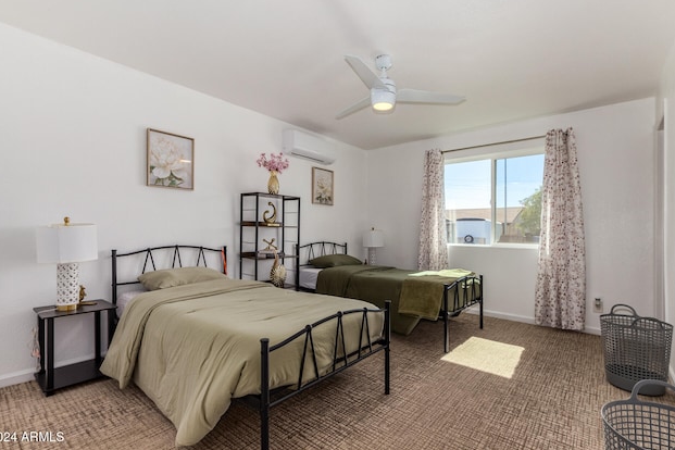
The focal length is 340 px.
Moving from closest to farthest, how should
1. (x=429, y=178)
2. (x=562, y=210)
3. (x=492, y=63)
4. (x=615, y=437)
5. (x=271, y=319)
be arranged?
1. (x=615, y=437)
2. (x=271, y=319)
3. (x=492, y=63)
4. (x=562, y=210)
5. (x=429, y=178)

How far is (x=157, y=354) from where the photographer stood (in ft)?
7.30

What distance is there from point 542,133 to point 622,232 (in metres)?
1.48

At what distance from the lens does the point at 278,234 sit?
15.2 feet

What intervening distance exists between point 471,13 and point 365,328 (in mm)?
2283

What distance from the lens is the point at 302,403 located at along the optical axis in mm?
2351

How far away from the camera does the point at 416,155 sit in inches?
220

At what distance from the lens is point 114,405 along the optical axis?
2.28m

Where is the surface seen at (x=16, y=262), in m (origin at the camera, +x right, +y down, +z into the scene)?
(-2.41, 0.28, 2.57)

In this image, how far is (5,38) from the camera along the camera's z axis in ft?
8.25

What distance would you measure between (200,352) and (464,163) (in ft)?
15.1

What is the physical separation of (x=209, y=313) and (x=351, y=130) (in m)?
3.60

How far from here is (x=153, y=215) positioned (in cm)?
333

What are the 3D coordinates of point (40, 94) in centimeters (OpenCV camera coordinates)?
(-232, -102, 268)

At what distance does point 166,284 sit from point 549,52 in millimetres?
3719

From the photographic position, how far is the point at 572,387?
2.68m

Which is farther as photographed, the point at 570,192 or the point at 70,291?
the point at 570,192

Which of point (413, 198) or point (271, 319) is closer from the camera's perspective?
point (271, 319)

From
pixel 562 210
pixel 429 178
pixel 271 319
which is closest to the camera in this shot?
pixel 271 319

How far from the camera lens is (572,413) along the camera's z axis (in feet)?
7.55

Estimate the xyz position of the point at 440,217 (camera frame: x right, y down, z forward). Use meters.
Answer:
(1.54, -0.10, 5.17)

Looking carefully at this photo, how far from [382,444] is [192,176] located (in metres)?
3.02

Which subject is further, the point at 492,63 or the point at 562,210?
the point at 562,210
